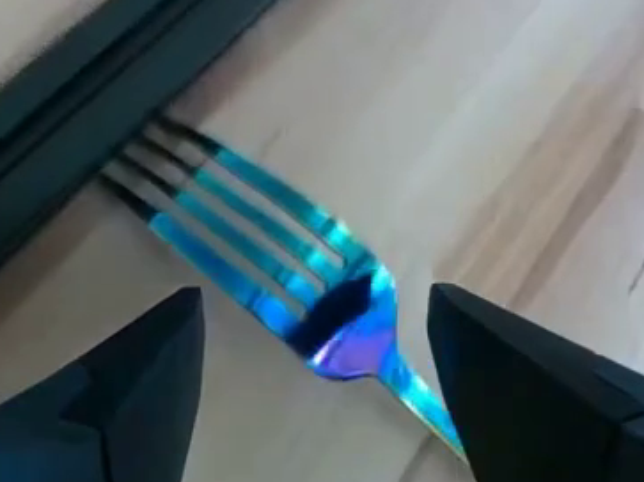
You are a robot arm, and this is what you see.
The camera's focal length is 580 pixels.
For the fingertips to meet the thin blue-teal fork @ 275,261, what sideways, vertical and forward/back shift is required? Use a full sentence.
Using the gripper's own axes, the move from the fingertips to the thin blue-teal fork @ 275,261 is 0.008 m left, 0.010 m up and 0.001 m forward.
